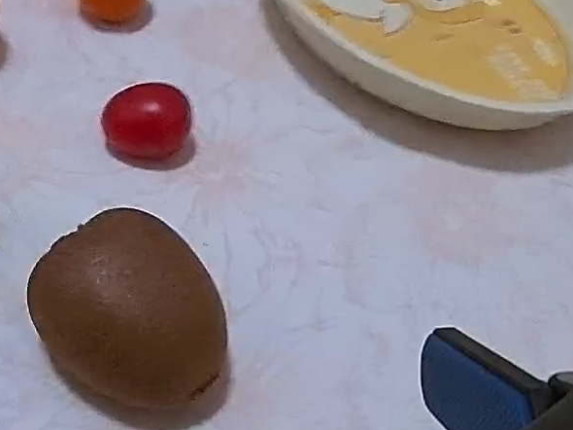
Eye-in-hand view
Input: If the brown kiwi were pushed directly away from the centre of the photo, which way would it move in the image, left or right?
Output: Left.
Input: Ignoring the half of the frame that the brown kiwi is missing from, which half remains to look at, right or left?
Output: Left.
